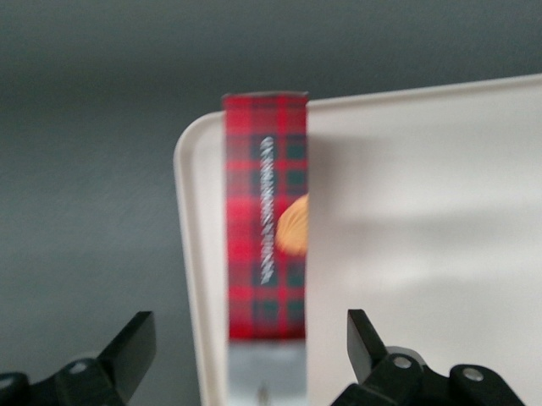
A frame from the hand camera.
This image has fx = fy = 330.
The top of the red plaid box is eleven centimetres above the tabletop.
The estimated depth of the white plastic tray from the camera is twenty-six centimetres.
